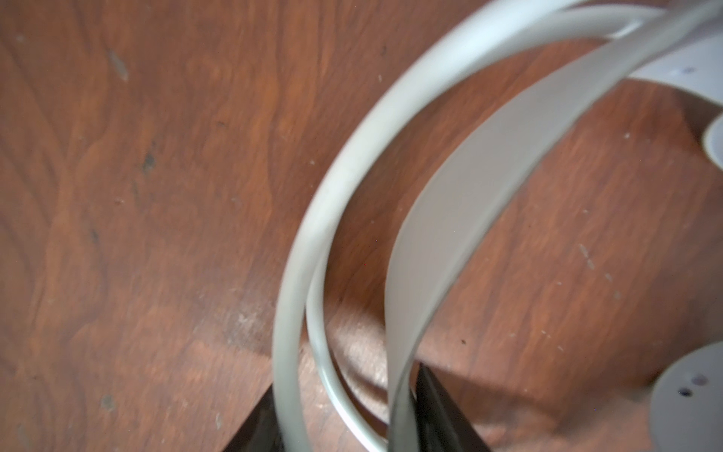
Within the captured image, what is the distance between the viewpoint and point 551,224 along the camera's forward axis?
10.1 cm

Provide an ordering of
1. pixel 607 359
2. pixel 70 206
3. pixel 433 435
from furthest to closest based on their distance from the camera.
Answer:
pixel 607 359 → pixel 70 206 → pixel 433 435

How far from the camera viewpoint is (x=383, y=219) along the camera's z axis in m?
0.10

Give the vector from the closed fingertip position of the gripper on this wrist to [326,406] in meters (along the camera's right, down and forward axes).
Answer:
(-0.012, 0.019, 0.015)

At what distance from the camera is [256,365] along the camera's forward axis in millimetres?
103

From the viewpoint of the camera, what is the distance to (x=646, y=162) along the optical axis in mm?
99

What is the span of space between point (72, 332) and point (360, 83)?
5.32 inches

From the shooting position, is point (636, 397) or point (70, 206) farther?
point (636, 397)

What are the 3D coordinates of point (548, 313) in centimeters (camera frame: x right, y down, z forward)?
(8.3, 3.2, 10.9)

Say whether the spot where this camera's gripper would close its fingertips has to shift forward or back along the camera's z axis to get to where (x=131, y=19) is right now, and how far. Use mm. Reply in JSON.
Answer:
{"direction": "back", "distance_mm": 17}

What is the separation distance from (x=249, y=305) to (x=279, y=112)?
67mm

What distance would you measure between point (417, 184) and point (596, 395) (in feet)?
0.43

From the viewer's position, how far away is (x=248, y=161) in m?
0.09

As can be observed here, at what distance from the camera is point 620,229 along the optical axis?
0.10 meters

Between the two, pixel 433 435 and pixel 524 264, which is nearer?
pixel 433 435

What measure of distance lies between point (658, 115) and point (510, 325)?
3.64 inches

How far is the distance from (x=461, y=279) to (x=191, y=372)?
114 mm

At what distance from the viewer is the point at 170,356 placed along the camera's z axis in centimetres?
9.9

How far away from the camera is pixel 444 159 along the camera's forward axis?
92 mm

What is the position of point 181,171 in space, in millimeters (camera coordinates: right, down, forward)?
(-59, -20, 86)

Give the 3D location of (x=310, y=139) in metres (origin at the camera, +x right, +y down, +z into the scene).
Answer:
(-0.016, -0.031, 0.088)

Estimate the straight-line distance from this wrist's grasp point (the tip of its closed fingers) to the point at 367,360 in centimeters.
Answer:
1.4

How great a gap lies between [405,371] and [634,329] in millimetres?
112

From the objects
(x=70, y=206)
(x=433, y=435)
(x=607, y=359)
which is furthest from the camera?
(x=607, y=359)

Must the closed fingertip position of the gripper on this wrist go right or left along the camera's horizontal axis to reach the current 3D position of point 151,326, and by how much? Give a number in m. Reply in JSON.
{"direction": "left", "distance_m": 0.077}

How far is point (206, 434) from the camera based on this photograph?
0.11 meters

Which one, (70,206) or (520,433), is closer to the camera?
(70,206)
